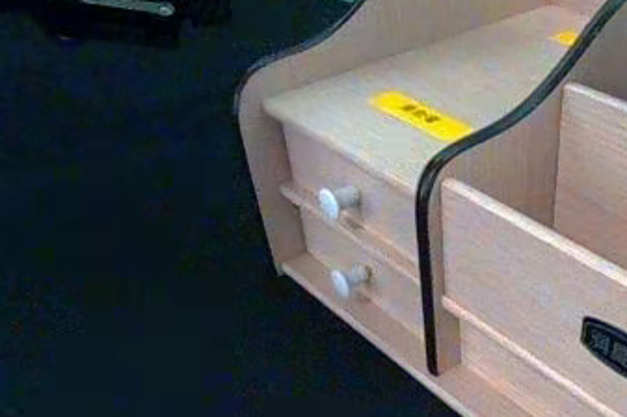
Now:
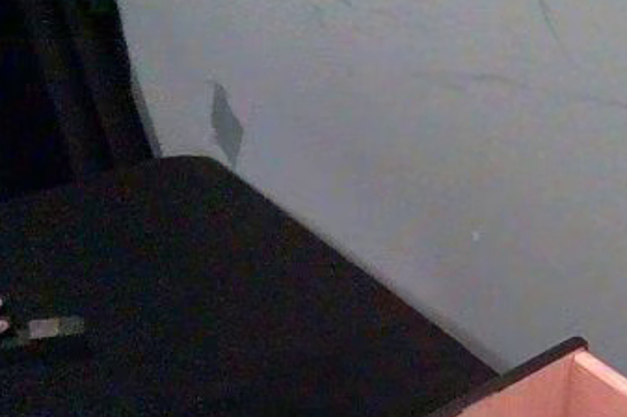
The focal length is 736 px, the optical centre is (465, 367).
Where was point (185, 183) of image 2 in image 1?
out of view
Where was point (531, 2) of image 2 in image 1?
out of view
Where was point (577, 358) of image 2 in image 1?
out of view
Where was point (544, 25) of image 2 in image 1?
out of view
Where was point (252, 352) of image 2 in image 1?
hidden
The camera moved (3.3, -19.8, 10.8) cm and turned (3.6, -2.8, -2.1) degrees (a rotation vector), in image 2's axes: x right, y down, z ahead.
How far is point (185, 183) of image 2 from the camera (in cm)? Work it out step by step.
Same point in image 1: out of view, so can't triangulate
Estimated depth ≈ 65.2 cm
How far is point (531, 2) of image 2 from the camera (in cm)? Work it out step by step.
Same point in image 1: out of view, so can't triangulate
Estimated depth ≈ 31.4 cm
